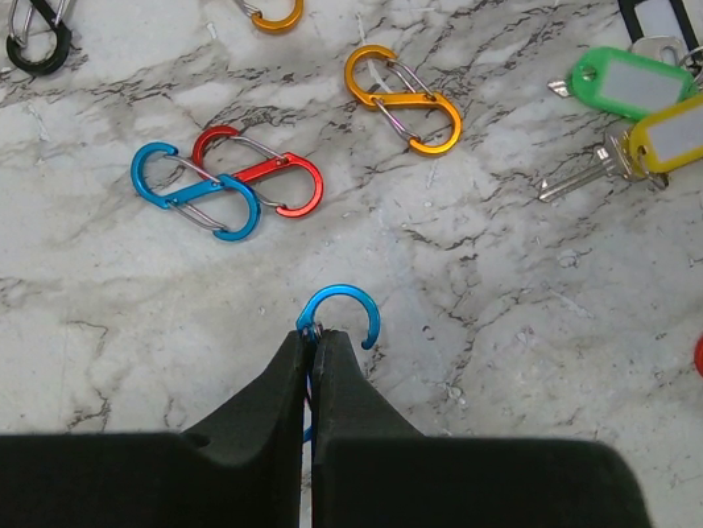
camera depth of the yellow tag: 0.197m.
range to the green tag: 0.199m.
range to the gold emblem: Not in the image.
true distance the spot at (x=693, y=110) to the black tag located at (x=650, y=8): 0.044m.
